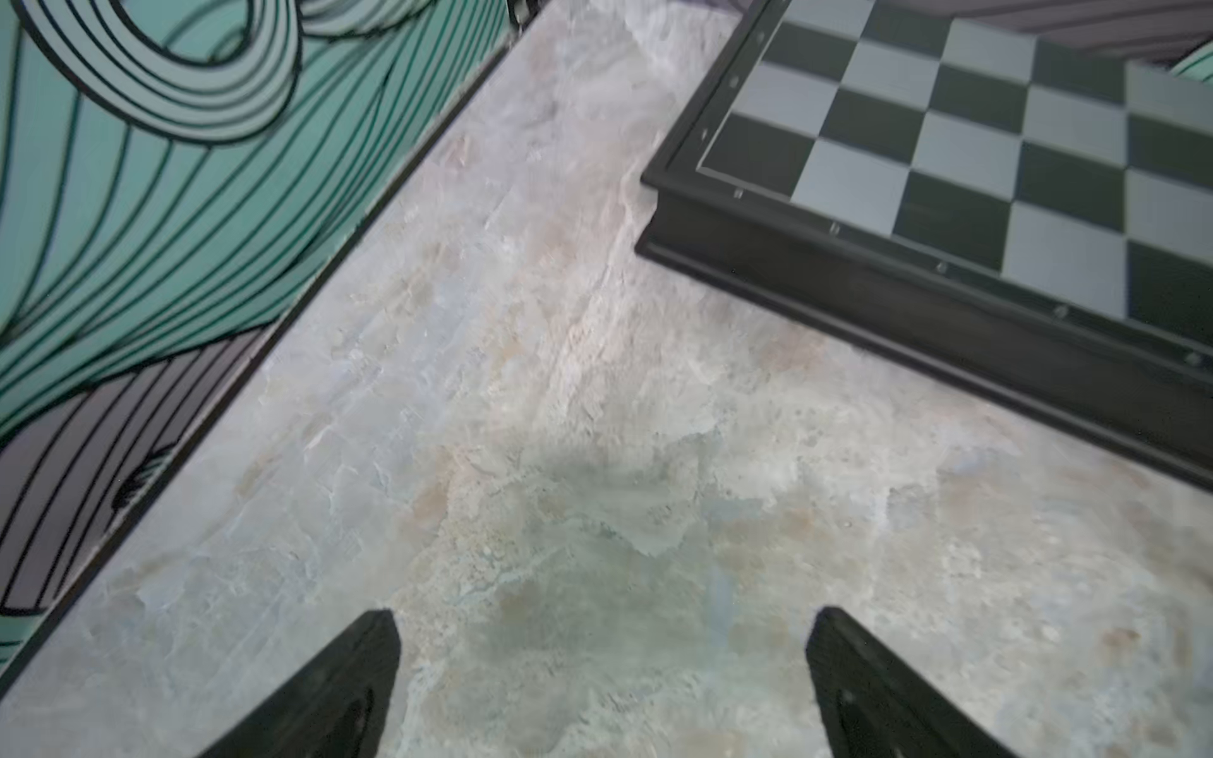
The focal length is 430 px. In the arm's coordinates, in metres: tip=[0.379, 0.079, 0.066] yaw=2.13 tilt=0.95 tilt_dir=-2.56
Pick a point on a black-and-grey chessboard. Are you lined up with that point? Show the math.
Black-and-grey chessboard: at (951, 165)
Spot straight below the gripper: (604, 625)
Error right in the image ~ 0.150 m
Error up in the image ~ 0.162 m
Image right, in the arm's axes = (cos(yaw), sin(yaw)) = (cos(2.13), sin(2.13)) = (-0.531, 0.848)
Image up, in the arm's axes = (-sin(yaw), cos(yaw)) = (-0.848, -0.531)
Move = error right * image right + error up * image up = 0.150 * (-0.531, 0.848) + 0.162 * (-0.848, -0.531) = (-0.217, 0.041) m
New position = tip + move = (0.379, 0.079) + (-0.217, 0.041) = (0.162, 0.120) m
Distance to move = sqrt((-0.217)**2 + 0.041**2) = 0.221 m
Lined up (within 0.02 m)? 0.221 >= 0.02, so no
